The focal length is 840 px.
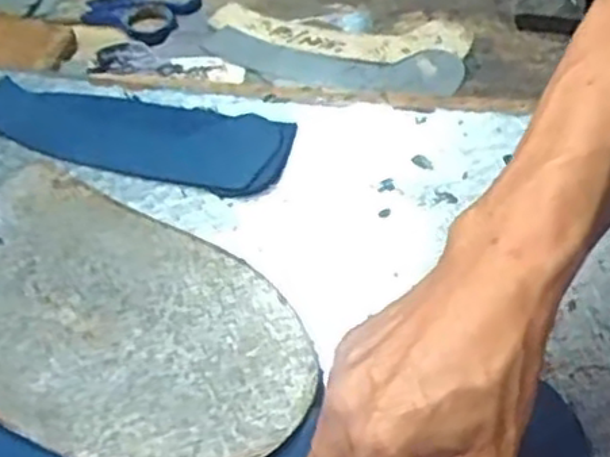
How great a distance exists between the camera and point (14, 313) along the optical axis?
495mm

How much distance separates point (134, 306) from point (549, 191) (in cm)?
25.6

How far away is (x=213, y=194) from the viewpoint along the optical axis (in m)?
0.53

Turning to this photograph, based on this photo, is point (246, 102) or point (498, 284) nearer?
point (498, 284)

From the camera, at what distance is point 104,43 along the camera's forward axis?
693mm

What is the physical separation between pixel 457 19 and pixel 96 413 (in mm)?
390

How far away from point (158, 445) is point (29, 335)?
110 millimetres

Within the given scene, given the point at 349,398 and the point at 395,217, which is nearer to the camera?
the point at 349,398

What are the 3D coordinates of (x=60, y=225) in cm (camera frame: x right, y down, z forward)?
(-14.7, -0.2, 53.3)

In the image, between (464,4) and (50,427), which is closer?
(50,427)

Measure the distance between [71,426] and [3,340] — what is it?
76 mm

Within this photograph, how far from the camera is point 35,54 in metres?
0.68

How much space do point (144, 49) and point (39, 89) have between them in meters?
0.09

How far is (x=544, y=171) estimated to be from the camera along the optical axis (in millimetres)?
322

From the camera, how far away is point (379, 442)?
12.00 inches

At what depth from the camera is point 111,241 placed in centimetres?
52.1

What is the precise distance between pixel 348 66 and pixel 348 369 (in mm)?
337

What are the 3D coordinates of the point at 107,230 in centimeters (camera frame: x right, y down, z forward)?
(-11.8, 0.1, 52.7)

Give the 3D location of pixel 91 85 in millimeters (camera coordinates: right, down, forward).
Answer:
(-149, -101, 613)

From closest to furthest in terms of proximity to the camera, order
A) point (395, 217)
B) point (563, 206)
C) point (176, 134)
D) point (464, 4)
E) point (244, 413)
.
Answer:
1. point (563, 206)
2. point (244, 413)
3. point (395, 217)
4. point (176, 134)
5. point (464, 4)

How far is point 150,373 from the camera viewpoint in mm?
451

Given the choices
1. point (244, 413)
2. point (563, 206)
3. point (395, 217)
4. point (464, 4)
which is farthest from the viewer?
point (464, 4)

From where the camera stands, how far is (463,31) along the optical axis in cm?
62.3
